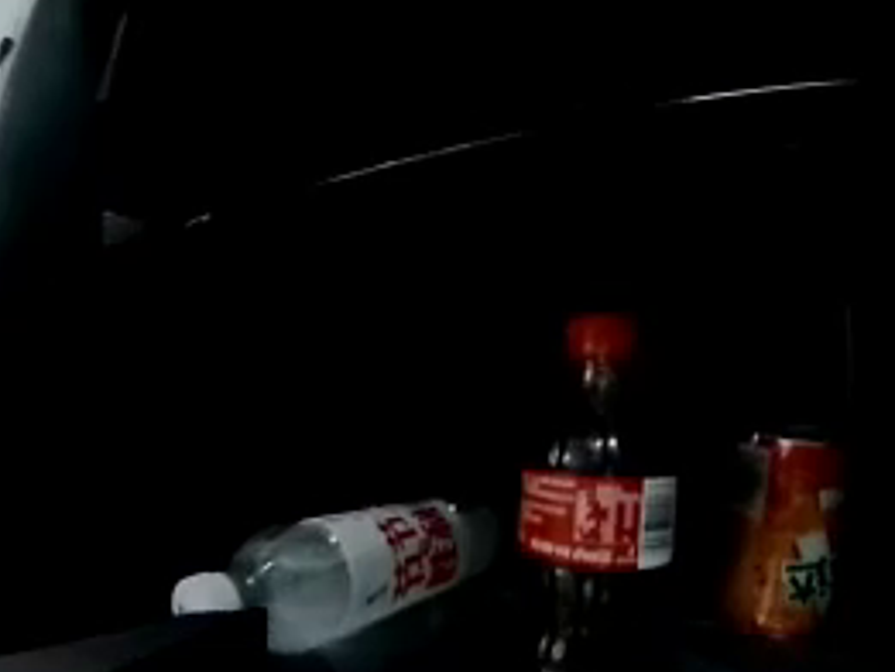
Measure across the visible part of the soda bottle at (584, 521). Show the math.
Actual span ≈ 5.3 cm
Opposite edges: (522, 521), (673, 521)
Span in pixels = 673 - 522 = 151 px
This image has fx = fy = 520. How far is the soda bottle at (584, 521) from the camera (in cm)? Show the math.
Distance = focal length × actual span / span in pixels = 520 × 5.3 / 151 = 18.3 cm
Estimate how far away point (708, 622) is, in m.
0.273
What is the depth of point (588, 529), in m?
0.170
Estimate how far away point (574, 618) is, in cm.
17.5
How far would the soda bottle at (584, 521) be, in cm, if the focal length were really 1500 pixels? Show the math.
Distance = focal length × actual span / span in pixels = 1500 × 5.3 / 151 = 52.6 cm
